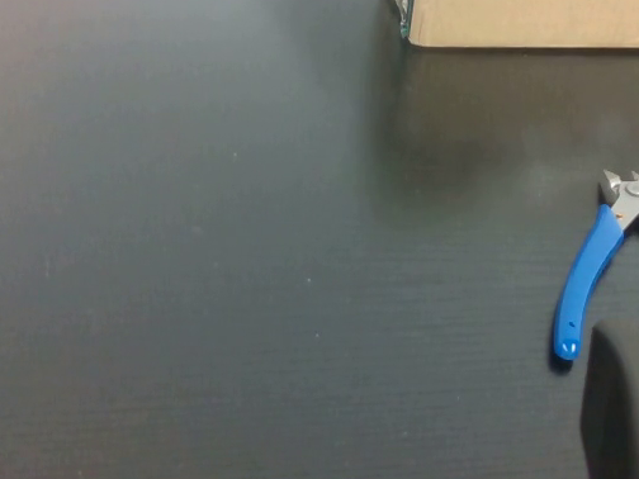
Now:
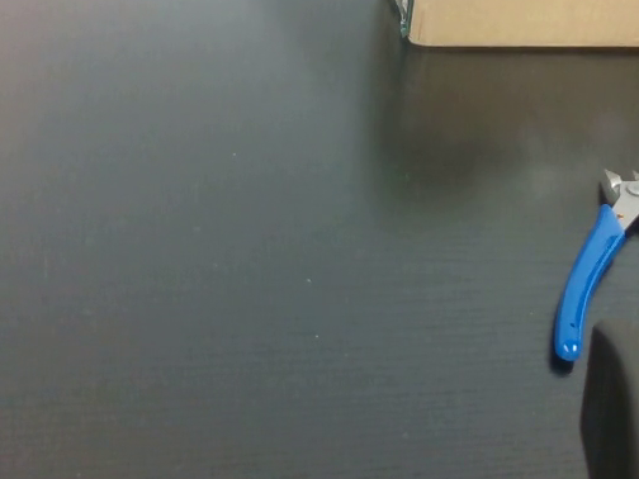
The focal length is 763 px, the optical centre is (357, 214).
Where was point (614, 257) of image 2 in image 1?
[613, 257]
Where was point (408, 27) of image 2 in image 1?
[408, 27]
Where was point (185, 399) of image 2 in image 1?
[186, 399]
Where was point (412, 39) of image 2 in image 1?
[412, 40]
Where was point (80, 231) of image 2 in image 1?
[81, 231]
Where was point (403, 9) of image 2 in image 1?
[403, 10]
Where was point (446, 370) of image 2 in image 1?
[446, 370]
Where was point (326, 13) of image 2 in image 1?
[326, 14]
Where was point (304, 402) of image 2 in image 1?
[305, 401]
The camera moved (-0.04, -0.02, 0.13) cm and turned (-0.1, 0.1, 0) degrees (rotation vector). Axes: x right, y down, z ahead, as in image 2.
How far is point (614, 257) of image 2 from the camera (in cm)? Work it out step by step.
Same point in image 1: (613, 257)
Lens distortion: small
Corrected for the turn = (613, 257) rotated by (0.1, -0.1, 0) degrees = (611, 256)
Shift in x = 611 - 614 = -3 px, too small to triangulate
Depth ≈ 33.3 cm
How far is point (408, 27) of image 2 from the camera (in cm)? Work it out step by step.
Same point in image 1: (408, 27)
Lens distortion: small
Corrected for the turn = (408, 27) rotated by (0.1, -0.1, 0) degrees = (407, 26)
Shift in x = 407 - 408 = -1 px, too small to triangulate
Depth ≈ 47.9 cm
